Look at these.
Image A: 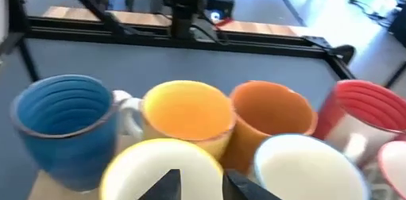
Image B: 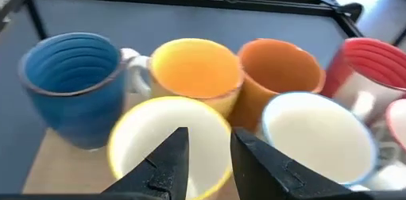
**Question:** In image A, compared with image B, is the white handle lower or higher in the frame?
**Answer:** lower

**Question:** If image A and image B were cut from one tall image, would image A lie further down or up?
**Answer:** up

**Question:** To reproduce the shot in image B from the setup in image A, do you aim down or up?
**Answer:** down

